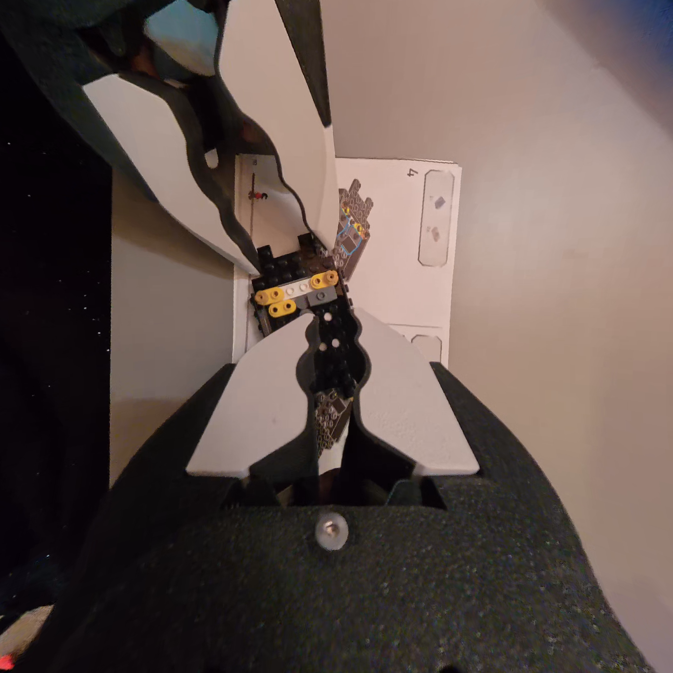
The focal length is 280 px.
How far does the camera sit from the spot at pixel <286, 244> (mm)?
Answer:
166
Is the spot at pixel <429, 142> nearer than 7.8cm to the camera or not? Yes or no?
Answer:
No
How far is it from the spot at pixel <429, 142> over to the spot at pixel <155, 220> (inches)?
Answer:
6.5
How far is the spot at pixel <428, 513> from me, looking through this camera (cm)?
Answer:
5.2
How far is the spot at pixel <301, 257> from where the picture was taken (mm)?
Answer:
162
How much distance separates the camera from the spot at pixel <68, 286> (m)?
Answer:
0.167
